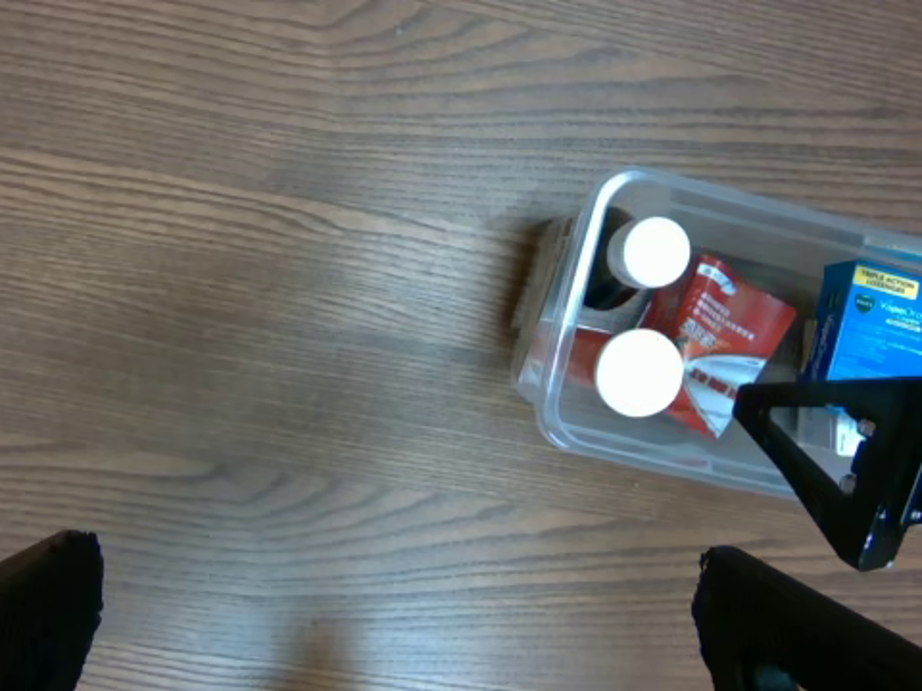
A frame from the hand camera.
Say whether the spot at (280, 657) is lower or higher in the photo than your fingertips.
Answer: Lower
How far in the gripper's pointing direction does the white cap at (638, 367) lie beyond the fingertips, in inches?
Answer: 5.6 inches
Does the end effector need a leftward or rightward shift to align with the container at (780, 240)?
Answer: Right
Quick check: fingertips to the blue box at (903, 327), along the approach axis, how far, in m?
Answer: 0.231 metres
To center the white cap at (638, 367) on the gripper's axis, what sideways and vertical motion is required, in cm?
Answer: Right: 9.4 centimetres, down: 4.1 centimetres
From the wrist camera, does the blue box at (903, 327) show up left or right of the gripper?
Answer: Right
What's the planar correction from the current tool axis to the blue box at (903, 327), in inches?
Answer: Right: 10.7 inches, down: 2.5 inches
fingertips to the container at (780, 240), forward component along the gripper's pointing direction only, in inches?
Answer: 9.9 inches
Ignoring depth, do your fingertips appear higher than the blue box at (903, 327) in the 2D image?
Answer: No
